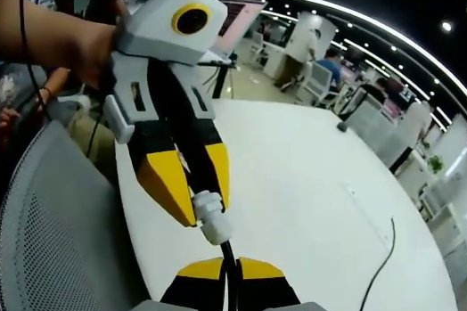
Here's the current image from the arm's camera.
> What is the real-world size of the gland located at [209, 216] at its longest?
[A] 1.8 cm
[B] 3.5 cm
[B] 3.5 cm
> What's the actual width across the gland located at [209, 216]?
[A] 8.8 cm
[B] 5.0 cm
[C] 1.6 cm
[D] 2.9 cm
[C] 1.6 cm
